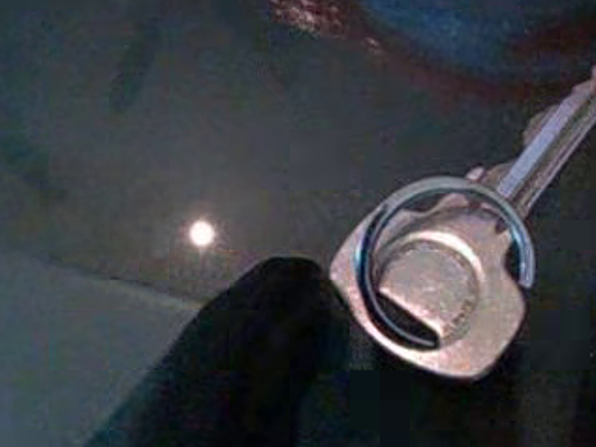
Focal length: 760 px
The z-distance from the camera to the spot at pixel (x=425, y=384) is eleven centimetres.
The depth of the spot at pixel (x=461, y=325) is nine centimetres.
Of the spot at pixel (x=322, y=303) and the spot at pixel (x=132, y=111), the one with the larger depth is the spot at pixel (x=132, y=111).
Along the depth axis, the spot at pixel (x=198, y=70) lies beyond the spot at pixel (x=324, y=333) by three centimetres.
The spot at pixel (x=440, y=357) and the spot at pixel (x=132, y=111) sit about seven centimetres from each other.
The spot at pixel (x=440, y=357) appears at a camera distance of nine centimetres.
